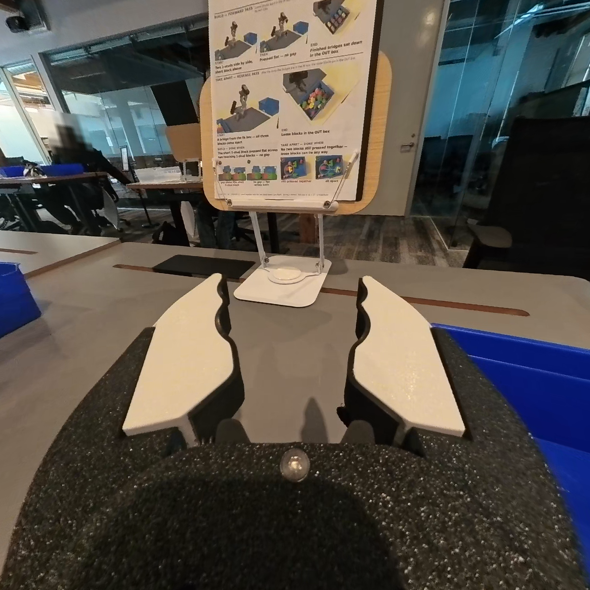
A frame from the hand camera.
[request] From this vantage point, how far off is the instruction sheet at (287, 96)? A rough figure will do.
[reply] It's 41 cm away.
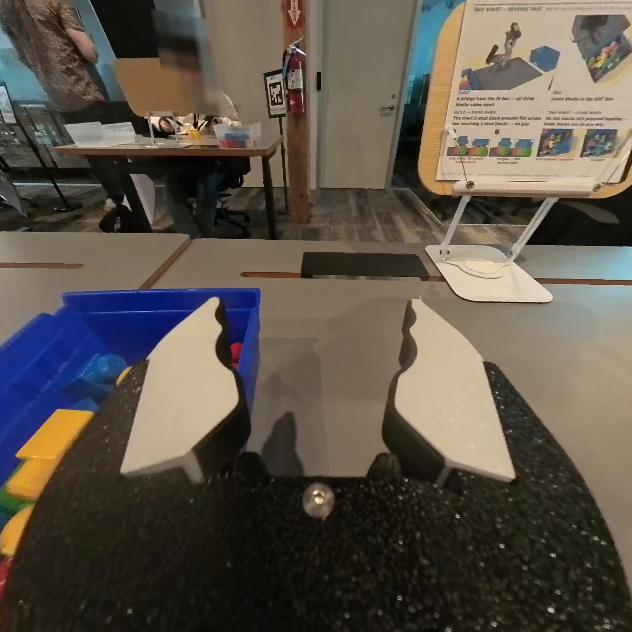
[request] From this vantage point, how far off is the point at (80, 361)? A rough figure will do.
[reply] It's 29 cm away.
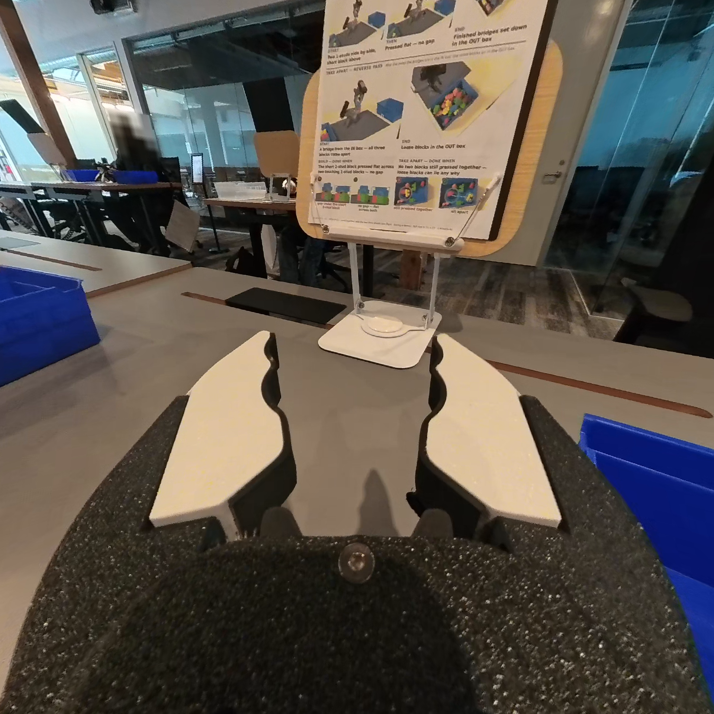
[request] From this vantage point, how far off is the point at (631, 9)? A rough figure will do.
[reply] It's 238 cm away.
